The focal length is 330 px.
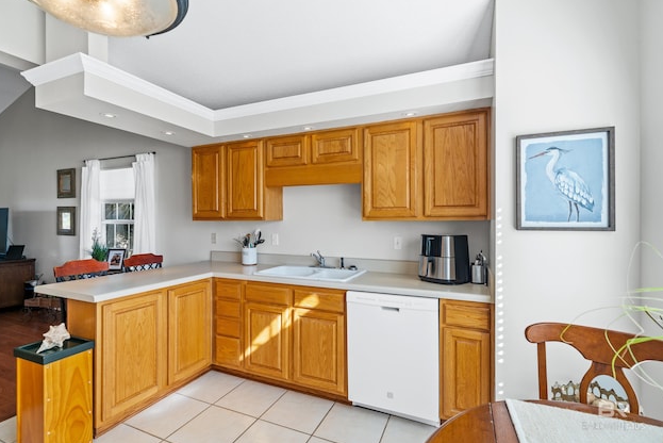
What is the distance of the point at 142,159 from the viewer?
13.4 feet

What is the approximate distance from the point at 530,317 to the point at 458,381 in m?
0.65

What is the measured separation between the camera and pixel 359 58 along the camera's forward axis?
2382 millimetres

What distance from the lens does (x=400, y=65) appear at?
251 cm

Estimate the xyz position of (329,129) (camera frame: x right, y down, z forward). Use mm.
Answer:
(-17, -783, 2801)

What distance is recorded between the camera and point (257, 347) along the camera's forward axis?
2.78 metres

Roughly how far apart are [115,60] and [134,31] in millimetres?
1568

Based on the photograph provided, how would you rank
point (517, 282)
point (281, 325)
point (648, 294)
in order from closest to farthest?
point (648, 294) → point (517, 282) → point (281, 325)

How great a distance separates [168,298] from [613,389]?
2.85m

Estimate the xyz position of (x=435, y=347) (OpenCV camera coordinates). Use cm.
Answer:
(69, 83, 218)

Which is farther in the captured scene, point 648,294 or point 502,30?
point 502,30

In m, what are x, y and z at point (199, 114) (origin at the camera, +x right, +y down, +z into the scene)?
(-1.18, -0.96, 2.95)

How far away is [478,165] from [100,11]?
2194 mm

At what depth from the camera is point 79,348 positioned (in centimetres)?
199

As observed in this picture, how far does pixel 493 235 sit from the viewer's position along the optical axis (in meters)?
2.08

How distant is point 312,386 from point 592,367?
6.18 feet

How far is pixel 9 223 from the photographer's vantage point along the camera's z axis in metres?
5.50

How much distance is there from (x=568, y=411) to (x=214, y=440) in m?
1.98

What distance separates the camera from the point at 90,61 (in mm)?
2041

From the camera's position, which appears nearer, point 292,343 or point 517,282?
point 517,282

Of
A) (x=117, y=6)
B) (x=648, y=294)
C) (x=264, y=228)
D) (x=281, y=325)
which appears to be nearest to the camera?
(x=117, y=6)

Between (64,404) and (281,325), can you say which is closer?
(64,404)

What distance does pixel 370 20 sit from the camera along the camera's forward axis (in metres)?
1.97
